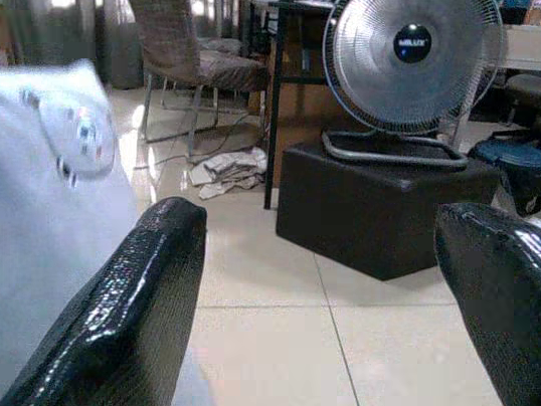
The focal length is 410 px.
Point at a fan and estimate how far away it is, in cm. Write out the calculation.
Position in the image: (414, 52)
Opposite edges: (323, 52), (497, 65)
Span in the image = sqrt((497 - 323)**2 + (65 - 52)**2) = 174 px
Real span ~ 43.5 cm
Depth = focal length * real span / span in the image = 410 * 43.5 / 174 = 102.5 cm
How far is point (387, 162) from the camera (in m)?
1.04
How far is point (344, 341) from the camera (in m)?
0.91
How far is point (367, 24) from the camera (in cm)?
103.0
